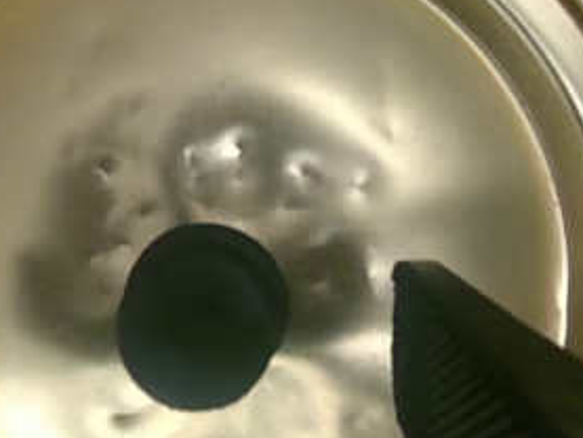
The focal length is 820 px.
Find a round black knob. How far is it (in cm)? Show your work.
Pixel: (203, 316)
Edges: (173, 404), (231, 230)
Size in pixels = √((231 − 173)² + (404 − 230)²) = 183 px
Actual size ≈ 2.9 cm
Depth = focal length × actual size ÷ size in pixels = 820 × 2.9 ÷ 183 = 13.0 cm
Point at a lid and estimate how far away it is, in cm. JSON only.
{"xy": [257, 26], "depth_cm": 14.6}
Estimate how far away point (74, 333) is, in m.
0.139
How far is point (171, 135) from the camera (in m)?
0.142
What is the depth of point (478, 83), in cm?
14.8
